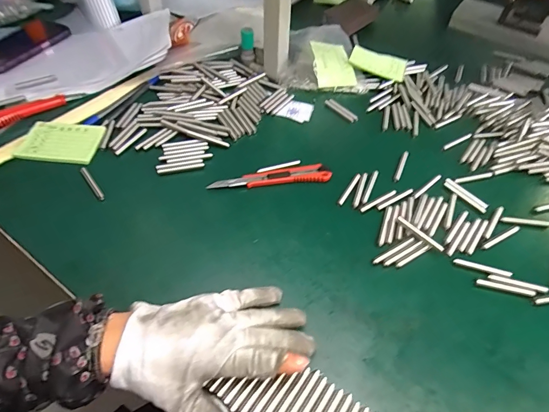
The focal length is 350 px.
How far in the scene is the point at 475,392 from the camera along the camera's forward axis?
0.30m

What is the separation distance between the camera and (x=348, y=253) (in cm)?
38.6

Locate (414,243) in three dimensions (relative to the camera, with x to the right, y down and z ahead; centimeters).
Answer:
(15.8, 4.2, 39.3)

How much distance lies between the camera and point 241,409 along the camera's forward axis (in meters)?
0.28

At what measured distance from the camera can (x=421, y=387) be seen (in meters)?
0.30

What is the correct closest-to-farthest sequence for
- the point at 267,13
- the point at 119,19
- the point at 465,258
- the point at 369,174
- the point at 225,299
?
the point at 225,299, the point at 465,258, the point at 369,174, the point at 267,13, the point at 119,19

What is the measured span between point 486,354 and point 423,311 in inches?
2.47

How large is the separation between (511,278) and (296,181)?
10.26 inches

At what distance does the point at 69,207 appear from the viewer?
417 mm

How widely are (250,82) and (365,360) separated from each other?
452 millimetres

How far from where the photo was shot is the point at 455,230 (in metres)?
0.41

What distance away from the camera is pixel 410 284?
36.5 cm

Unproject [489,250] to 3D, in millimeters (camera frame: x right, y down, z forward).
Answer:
(245, 51, 394)

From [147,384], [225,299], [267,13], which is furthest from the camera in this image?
[267,13]

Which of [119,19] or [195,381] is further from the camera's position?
[119,19]

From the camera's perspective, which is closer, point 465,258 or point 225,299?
point 225,299

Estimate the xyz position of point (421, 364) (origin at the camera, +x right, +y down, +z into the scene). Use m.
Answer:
(0.132, 0.142, 0.311)

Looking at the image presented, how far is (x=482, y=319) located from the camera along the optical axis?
13.46 inches

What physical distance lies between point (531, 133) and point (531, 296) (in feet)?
0.90

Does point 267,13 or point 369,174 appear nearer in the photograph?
point 369,174

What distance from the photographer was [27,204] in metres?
0.42

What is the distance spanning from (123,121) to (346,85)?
35.7 cm

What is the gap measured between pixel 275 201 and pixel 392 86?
324 mm
